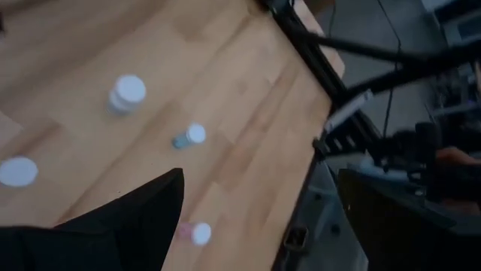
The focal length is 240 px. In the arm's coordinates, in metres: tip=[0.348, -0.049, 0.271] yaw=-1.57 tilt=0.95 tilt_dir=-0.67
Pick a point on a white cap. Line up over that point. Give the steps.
White cap: at (19, 170)
Spot straight below the gripper: (109, 208)
Error right in the picture ~ -0.092 m
Error up in the picture ~ 0.027 m
Picture right, in the arm's axes = (cos(yaw), sin(yaw)) = (cos(-1.57), sin(-1.57)) = (0.001, -1.000)
Picture up, in the arm's axes = (-sin(yaw), cos(yaw)) = (1.000, 0.001)
Move = error right * picture right + error up * picture up = -0.092 * (0.001, -1.000) + 0.027 * (1.000, 0.001) = (0.027, 0.092) m
New position = tip + move = (0.348, -0.049) + (0.027, 0.092) = (0.375, 0.043) m
Distance to move = sqrt(0.027**2 + 0.092**2) = 0.096 m
Lined up already (within 0.02 m)? 0.096 >= 0.02, so no
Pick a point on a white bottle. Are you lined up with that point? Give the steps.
White bottle: at (128, 93)
Spot straight below the gripper: (109, 208)
Error right in the picture ~ -0.017 m, ignoring height (the point only appears right of the landing spot because of the viewpoint)
Error up in the picture ~ 0.126 m
Picture right, in the arm's axes = (cos(yaw), sin(yaw)) = (cos(-1.57), sin(-1.57)) = (0.001, -1.000)
Picture up, in the arm's axes = (-sin(yaw), cos(yaw)) = (1.000, 0.001)
Move = error right * picture right + error up * picture up = -0.017 * (0.001, -1.000) + 0.126 * (1.000, 0.001) = (0.126, 0.017) m
New position = tip + move = (0.348, -0.049) + (0.126, 0.017) = (0.474, -0.032) m
Distance to move = sqrt(0.126**2 + 0.017**2) = 0.127 m
Lined up (within 0.02 m)? 0.127 >= 0.02, so no
